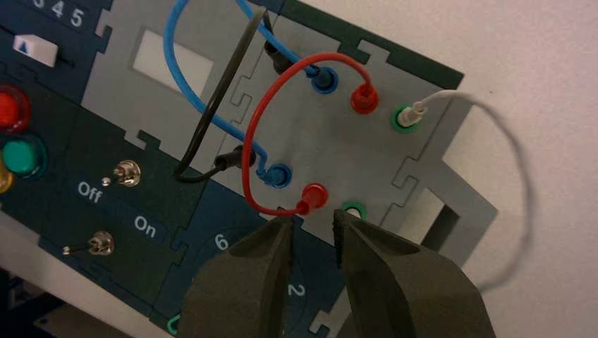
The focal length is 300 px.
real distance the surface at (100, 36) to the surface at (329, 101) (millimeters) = 150
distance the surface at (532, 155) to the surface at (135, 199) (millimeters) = 280
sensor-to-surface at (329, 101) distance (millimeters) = 161
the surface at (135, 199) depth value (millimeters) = 193
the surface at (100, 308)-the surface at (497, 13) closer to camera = surface at (497, 13)
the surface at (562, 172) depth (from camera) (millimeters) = 215
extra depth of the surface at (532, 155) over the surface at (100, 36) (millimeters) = 32
